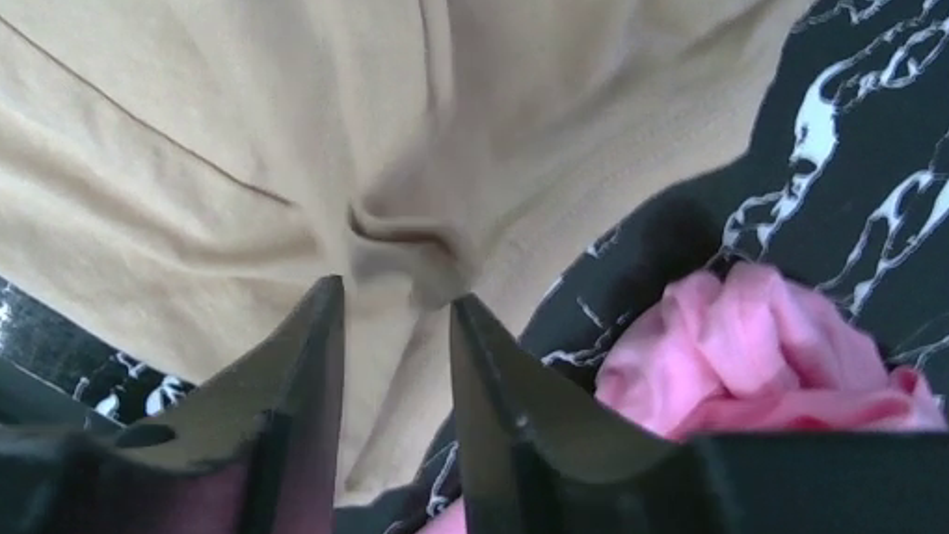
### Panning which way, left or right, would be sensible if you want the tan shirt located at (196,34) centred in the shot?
Left.

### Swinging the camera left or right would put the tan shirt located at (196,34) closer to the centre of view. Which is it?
Left.

